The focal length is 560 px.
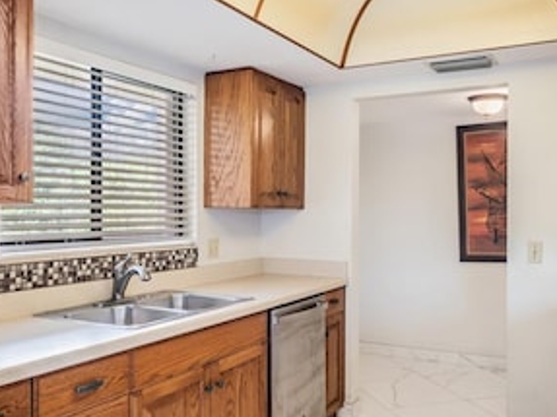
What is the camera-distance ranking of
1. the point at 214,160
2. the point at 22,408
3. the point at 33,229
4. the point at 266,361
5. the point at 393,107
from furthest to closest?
the point at 393,107, the point at 214,160, the point at 266,361, the point at 33,229, the point at 22,408

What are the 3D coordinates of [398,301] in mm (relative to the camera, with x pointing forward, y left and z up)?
(5089, -1111, -861)

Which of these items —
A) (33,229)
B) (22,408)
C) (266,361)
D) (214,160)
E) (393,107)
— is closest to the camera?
(22,408)

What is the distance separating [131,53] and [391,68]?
1400mm

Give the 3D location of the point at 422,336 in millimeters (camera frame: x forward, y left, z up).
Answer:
(4960, -1295, -1155)

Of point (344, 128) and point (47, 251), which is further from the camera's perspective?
point (344, 128)

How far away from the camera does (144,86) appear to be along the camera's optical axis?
2952mm

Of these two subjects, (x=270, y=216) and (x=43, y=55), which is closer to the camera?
(x=43, y=55)

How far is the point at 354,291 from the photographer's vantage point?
3.59 m

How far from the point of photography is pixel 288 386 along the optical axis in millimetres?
2850

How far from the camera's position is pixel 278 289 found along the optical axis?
9.97 ft

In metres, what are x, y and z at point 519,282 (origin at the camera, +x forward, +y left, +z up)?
(3.01, -1.32, -0.41)

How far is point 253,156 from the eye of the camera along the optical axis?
315 centimetres

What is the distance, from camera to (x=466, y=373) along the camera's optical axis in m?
4.52

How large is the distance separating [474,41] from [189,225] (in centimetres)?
180

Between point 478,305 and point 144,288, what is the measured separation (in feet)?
10.1

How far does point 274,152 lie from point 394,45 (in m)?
0.90

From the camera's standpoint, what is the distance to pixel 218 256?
3.38m

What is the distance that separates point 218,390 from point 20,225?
105 cm

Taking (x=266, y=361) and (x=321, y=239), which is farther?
(x=321, y=239)

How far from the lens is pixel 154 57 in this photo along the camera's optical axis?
2951mm

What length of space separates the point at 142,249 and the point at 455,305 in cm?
305

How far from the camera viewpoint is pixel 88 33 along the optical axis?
258cm
